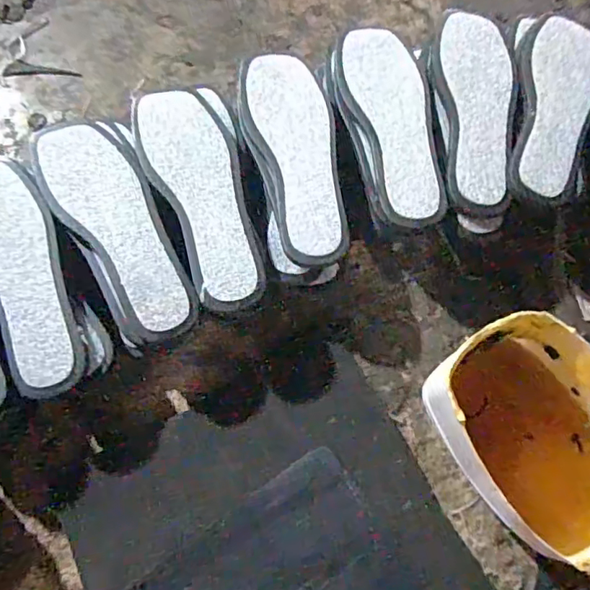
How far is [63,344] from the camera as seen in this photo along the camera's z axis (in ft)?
1.531

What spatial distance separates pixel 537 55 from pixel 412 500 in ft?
1.542

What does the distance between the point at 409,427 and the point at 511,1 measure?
1.870 feet

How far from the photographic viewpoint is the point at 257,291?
1.567 ft

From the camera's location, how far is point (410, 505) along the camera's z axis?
0.511 m

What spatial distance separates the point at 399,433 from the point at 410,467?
1.29 inches

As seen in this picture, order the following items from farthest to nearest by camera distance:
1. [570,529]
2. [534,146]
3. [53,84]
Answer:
[53,84] → [534,146] → [570,529]

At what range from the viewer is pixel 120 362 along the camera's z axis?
0.483m

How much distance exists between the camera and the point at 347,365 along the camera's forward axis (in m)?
0.537

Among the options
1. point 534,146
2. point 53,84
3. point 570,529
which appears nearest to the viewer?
point 570,529

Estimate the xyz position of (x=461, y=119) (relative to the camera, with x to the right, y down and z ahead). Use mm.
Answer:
(167, -176, 537)

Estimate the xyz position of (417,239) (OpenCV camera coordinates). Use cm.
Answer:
(12.4, -5.6, 54.4)

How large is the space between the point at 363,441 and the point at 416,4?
0.564 m

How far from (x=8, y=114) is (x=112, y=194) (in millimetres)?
255

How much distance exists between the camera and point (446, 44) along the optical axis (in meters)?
0.561

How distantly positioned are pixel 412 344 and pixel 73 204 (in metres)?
0.356

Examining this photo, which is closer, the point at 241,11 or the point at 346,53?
the point at 346,53

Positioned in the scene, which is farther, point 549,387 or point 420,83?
point 420,83

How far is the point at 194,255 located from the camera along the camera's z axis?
0.485 metres

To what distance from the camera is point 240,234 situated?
493mm

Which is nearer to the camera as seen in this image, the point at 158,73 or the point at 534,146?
the point at 534,146

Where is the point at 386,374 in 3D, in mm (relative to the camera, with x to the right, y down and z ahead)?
(92, 80, 541)

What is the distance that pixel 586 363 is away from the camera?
43.7 cm
